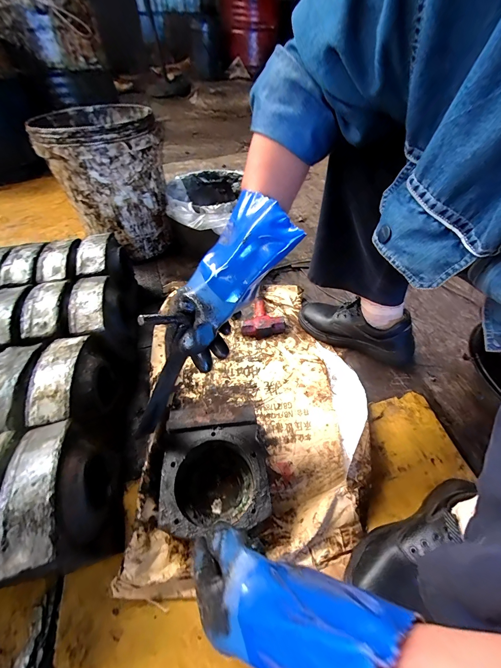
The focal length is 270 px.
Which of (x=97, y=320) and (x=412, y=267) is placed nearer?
(x=412, y=267)

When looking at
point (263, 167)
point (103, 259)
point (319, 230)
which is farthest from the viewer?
point (103, 259)

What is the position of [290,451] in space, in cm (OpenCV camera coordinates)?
(7.3, 21.5, 49.8)

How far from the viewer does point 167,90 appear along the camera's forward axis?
1.589 metres

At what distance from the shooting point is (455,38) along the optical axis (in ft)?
0.591

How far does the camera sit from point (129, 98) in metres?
1.651

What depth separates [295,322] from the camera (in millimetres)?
705

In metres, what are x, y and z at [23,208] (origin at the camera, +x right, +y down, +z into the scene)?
(-0.837, -0.464, 1.005)

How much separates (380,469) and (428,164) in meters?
0.468

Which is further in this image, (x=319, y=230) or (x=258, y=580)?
(x=319, y=230)

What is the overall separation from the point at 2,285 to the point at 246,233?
559mm

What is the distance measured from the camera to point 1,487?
1.014 ft

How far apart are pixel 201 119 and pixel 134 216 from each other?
1171 mm

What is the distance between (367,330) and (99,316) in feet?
1.760

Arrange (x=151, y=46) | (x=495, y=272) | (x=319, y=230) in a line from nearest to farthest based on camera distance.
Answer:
(x=495, y=272)
(x=319, y=230)
(x=151, y=46)

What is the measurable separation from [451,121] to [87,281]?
60.2cm

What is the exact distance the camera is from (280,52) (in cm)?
27.6

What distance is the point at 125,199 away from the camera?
701mm

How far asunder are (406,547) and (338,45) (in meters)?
0.560

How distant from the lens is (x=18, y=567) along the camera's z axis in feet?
0.907

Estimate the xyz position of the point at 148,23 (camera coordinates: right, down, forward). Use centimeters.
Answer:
(-59.1, -179.7, 157.4)

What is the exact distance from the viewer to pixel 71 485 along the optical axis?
32.5cm

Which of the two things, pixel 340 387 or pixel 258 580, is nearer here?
pixel 258 580
